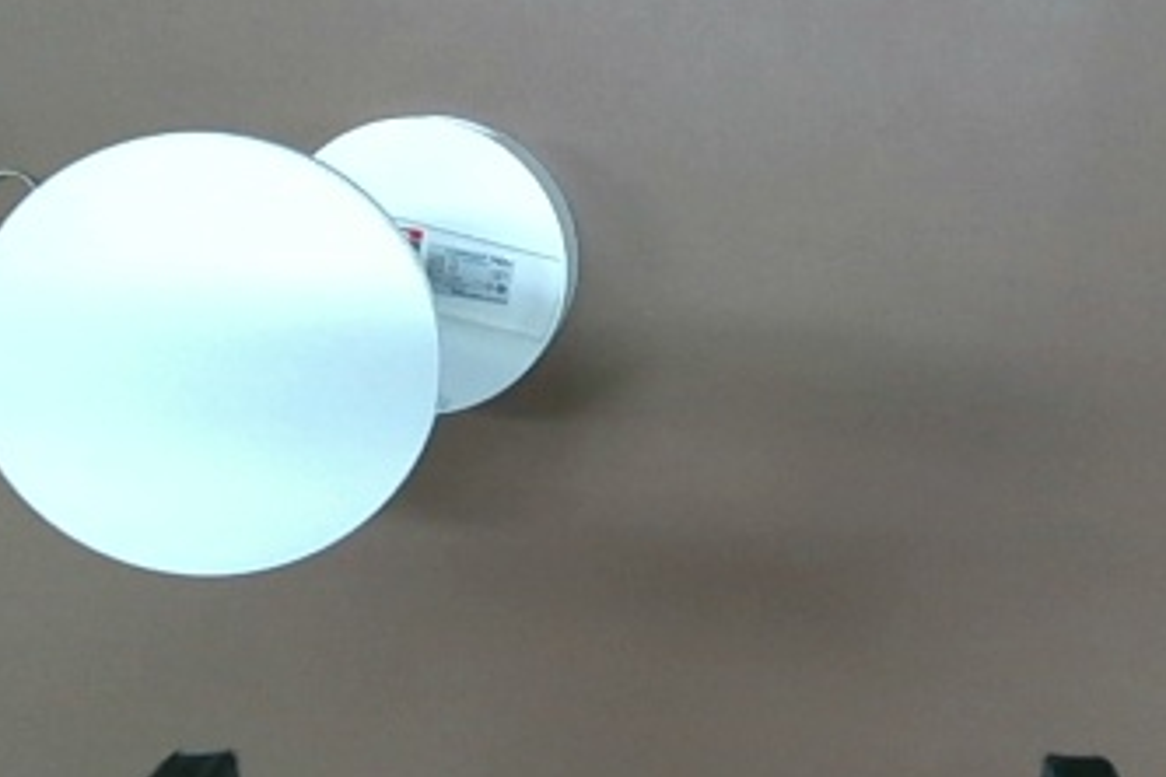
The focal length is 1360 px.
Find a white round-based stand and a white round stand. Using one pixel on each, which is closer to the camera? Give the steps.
White round-based stand: at (481, 208), depth ≈ 52.6 cm
White round stand: at (201, 327), depth ≈ 34.3 cm
Depths: 34.3 < 52.6
Closer: white round stand
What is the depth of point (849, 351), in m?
0.566
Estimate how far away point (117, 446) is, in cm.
34.4
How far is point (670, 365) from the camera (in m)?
0.567
